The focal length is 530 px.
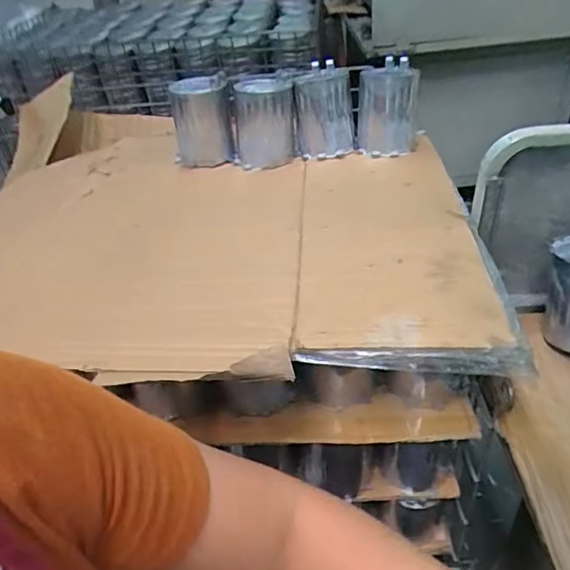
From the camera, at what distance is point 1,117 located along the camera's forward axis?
138.7 cm

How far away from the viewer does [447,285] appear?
1.811 ft

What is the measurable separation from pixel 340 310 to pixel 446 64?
1540 mm

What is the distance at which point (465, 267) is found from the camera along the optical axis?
0.57m

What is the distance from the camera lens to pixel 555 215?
2.121 ft

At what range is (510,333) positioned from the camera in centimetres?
48.5

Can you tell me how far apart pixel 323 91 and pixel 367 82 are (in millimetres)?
63

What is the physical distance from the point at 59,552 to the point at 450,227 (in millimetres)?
537

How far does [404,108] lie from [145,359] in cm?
52.0

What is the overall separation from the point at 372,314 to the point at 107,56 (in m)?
1.63

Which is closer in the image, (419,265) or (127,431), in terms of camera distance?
(127,431)

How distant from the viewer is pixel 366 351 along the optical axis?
0.48 m

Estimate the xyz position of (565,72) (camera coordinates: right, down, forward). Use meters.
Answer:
(0.987, -0.747, 1.877)

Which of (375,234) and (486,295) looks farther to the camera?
(375,234)

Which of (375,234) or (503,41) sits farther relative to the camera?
(503,41)

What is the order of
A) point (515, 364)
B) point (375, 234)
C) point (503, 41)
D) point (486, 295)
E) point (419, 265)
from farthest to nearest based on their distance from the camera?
point (503, 41), point (375, 234), point (419, 265), point (486, 295), point (515, 364)

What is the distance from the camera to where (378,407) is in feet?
1.98

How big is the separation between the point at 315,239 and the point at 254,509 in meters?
0.37

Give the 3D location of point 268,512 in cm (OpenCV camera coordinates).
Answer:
(-1.1, 14.9, 35.0)

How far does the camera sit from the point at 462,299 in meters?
0.53

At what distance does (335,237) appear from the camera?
0.65 m

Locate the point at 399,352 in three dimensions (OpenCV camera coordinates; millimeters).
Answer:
(103, 61, 483)

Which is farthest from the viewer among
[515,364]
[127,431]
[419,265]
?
[419,265]
